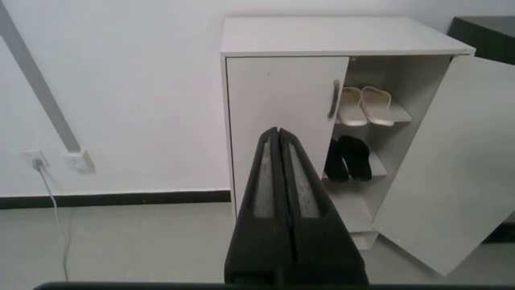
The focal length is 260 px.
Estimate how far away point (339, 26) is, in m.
0.638
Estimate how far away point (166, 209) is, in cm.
115.4
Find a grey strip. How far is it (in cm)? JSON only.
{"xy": [49, 101], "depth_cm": 82.4}
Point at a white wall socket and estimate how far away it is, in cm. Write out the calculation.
Location: (79, 162)
Edges: (66, 164), (90, 158)
Size in pixels = √((90 − 66)² + (164 − 158)²) = 25 px
Actual size ≈ 8.7 cm
Depth = focal length × actual size / size in pixels = 260 × 8.7 / 25 = 90.5 cm
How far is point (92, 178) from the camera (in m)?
1.059
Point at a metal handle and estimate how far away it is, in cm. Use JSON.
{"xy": [336, 81], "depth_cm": 54.7}
